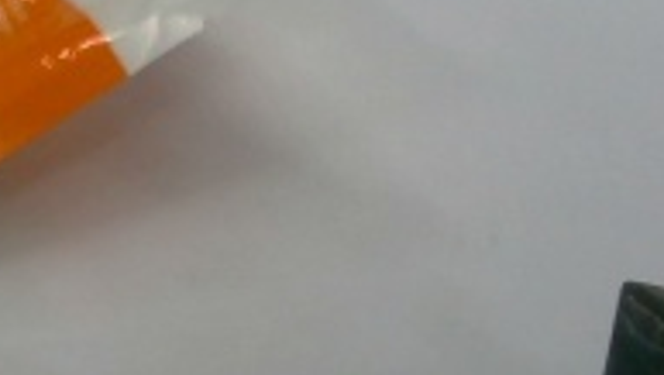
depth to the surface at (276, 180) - 20.1 centimetres
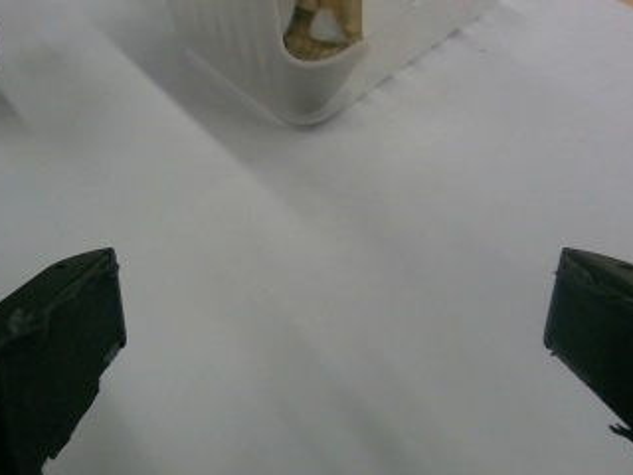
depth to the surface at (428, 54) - 29.0 centimetres
